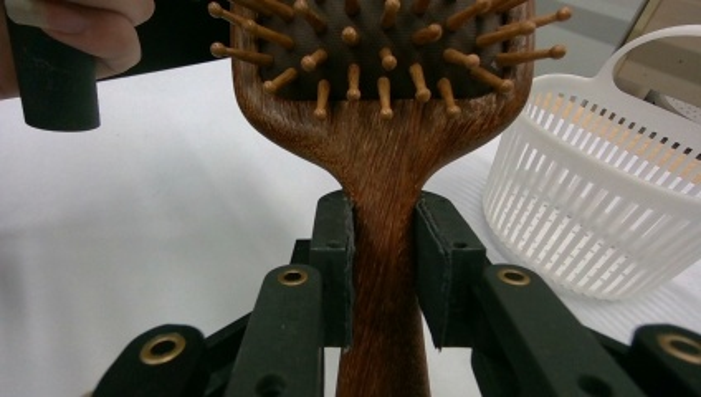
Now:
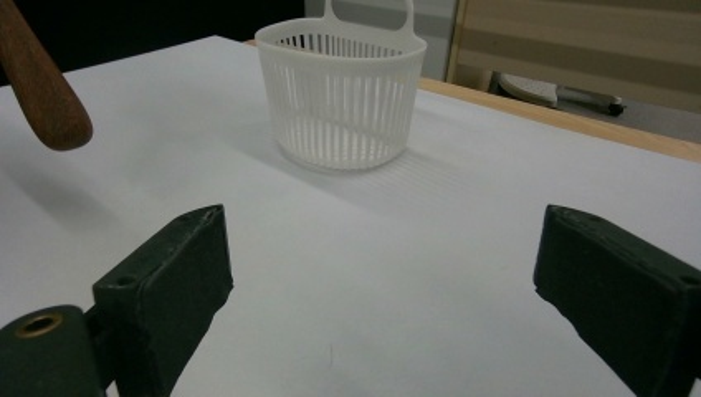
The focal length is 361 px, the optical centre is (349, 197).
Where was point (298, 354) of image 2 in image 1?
out of view
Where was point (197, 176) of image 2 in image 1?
hidden
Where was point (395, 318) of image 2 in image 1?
out of view
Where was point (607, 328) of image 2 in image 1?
on the gripper
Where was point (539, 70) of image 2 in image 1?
out of view
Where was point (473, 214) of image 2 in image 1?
out of view
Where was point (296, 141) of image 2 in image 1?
[527, 242]
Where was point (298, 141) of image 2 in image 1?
[531, 244]
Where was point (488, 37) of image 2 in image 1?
[673, 52]
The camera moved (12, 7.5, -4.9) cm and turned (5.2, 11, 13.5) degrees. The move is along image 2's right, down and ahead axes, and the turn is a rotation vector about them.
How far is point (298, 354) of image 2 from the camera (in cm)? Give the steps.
In image 1: out of view, so can't triangulate
Depth ≈ 17.6 cm
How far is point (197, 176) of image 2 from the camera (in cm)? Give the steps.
In image 1: hidden, so can't triangulate
Depth ≈ 29.7 cm
